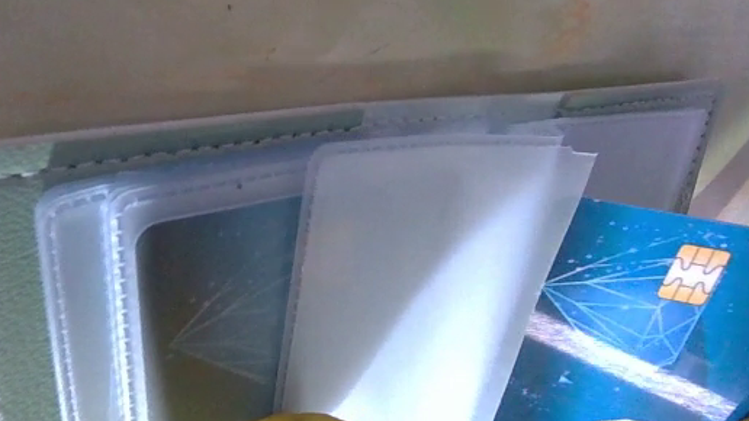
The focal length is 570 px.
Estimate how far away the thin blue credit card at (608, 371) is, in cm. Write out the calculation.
Actual size ~ 4.5 cm
Edge pixels: (524, 339), (735, 419)
Size in pixels = sqrt((735 - 524)**2 + (419 - 339)**2) = 226 px
Depth = focal length * actual size / size in pixels = 570 * 4.5 / 226 = 11.3 cm
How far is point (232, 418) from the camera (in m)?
0.086
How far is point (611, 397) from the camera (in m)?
0.111
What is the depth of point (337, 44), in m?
0.080
